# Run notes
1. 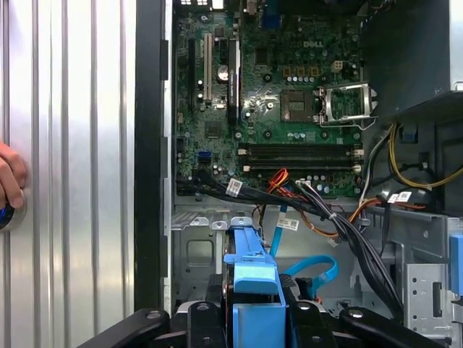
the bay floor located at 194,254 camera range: 0.38 m
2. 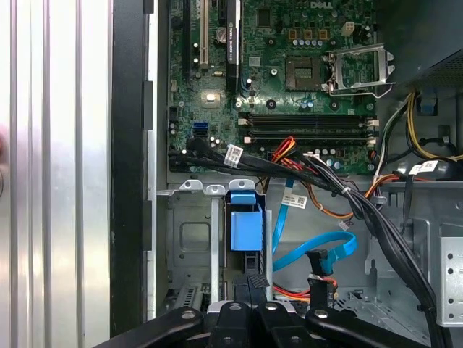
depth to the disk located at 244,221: 0.19 m
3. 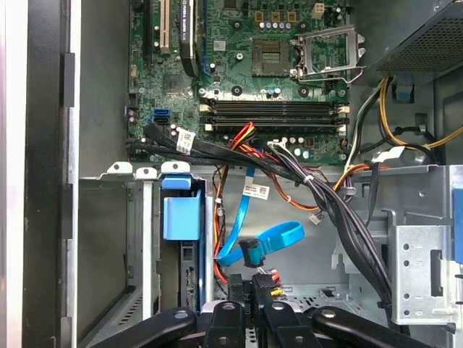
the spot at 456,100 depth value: 0.31 m
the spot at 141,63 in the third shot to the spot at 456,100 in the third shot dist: 0.35 m
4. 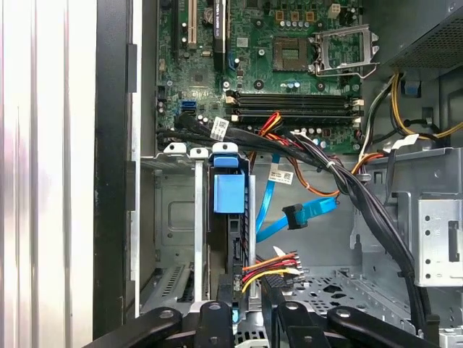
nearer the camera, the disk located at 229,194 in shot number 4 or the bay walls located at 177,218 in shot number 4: the disk
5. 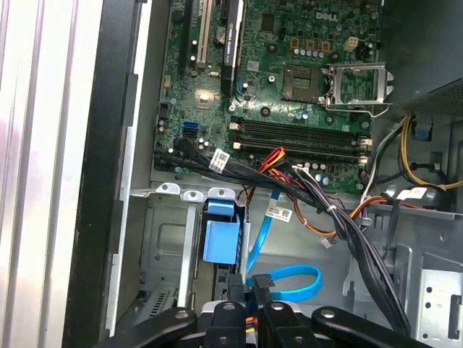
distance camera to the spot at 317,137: 0.32 m
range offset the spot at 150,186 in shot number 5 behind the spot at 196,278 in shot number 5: 0.15 m
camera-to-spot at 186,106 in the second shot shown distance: 0.33 m
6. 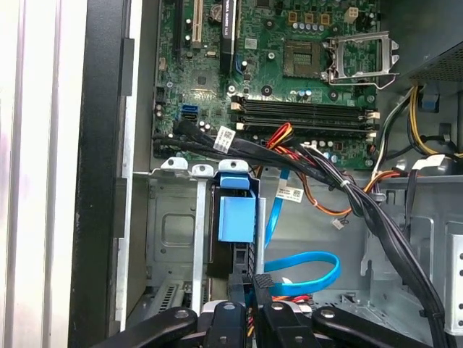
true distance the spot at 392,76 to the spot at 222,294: 0.28 m
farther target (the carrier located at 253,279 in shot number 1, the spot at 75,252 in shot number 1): the spot at 75,252 in shot number 1
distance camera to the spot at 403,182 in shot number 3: 0.22 m
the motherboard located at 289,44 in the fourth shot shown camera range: 0.34 m
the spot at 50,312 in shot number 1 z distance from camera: 0.38 m
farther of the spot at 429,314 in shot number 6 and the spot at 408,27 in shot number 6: the spot at 408,27 in shot number 6
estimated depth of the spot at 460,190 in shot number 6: 0.21 m
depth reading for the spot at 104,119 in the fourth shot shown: 0.18 m
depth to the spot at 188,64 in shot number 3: 0.27 m
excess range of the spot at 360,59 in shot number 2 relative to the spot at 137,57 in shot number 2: 0.16 m
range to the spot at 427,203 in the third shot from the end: 0.20 m
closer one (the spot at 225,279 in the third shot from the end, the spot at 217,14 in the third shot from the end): the spot at 225,279 in the third shot from the end
